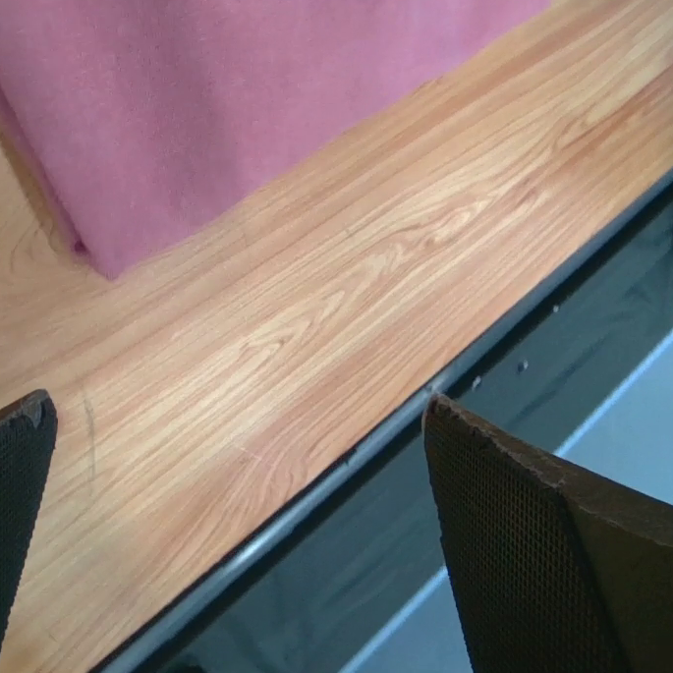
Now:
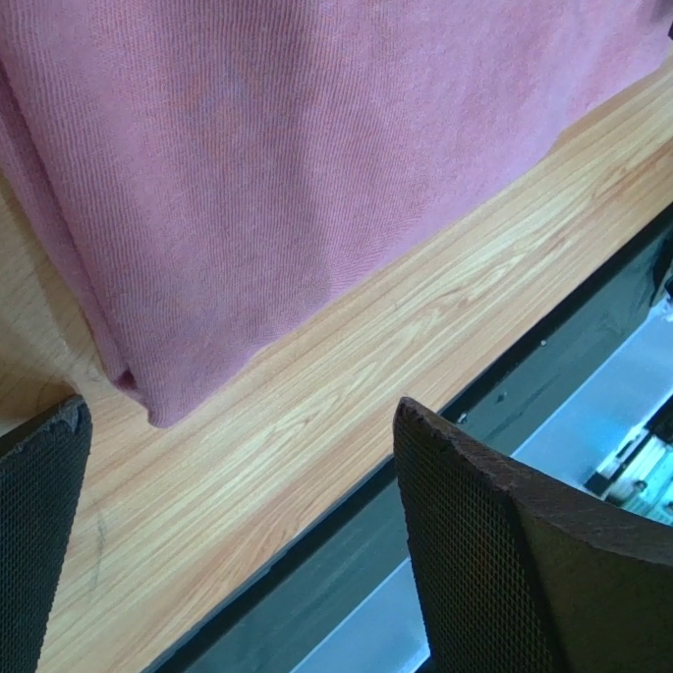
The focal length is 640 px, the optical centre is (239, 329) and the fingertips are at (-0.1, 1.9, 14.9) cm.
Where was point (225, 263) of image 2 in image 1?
[138, 135]
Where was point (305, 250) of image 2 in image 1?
[205, 129]
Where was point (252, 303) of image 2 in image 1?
[170, 175]
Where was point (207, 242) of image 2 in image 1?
[118, 114]
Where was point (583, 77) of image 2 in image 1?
[463, 6]
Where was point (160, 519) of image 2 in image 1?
[148, 416]
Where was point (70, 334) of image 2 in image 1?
[31, 202]
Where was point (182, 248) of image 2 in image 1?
[96, 115]
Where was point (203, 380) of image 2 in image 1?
[136, 239]
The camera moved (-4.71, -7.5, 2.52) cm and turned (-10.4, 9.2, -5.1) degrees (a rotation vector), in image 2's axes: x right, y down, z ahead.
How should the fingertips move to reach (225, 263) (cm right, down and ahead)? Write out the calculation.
Match in image 1: (138, 135)
Lens distortion: small
Corrected for the turn = (138, 135) rotated by (10.4, -9.2, 5.1) degrees = (42, -26)
Parallax in y = -26 - 263 = -289 px
Pixels from centre = -26 - 329 = -355 px
Depth = (focal length × move down - pixels from centre × move ahead) / parallax = (640 × (-7.5) - (-355) × 2.52) / (-289) = (-4800 - (-894.6)) / (-289) = -3905.4 / (-289) = 13.5 cm
Right of the camera = (x - centre x) × depth / focal length = (225 - 239) × 13.5 / 640 = -0.3 cm
Down from the camera = (y - centre y) × depth / focal length = (263 - 329) × 13.5 / 640 = -1.4 cm
From the fingertips = (right, down, depth) - fingertips = (-0.3, -1.4, 13.5) - (-0.1, 1.9, 14.9) = (-0.2, -3.3, -1.4) cm
Between the fingers? no
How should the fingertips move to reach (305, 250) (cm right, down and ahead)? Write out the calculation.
Match in image 1: (205, 129)
Lens distortion: small
Corrected for the turn = (205, 129) rotated by (10.4, -9.2, 5.1) degrees = (119, -21)
Parallax in y = -21 - 250 = -271 px
Pixels from centre = -21 - 329 = -350 px
Depth = (focal length × move down - pixels from centre × move ahead) / parallax = (640 × (-7.5) - (-350) × 2.52) / (-271) = (-4800 - (-882)) / (-271) = -3918 / (-271) = 14.5 cm
Right of the camera = (x - centre x) × depth / focal length = (305 - 239) × 14.5 / 640 = 1.5 cm
Down from the camera = (y - centre y) × depth / focal length = (250 - 329) × 14.5 / 640 = -1.8 cm
From the fingertips = (right, down, depth) - fingertips = (1.5, -1.8, 14.5) - (-0.1, 1.9, 14.9) = (1.6, -3.7, -0.4) cm
Between the fingers? no
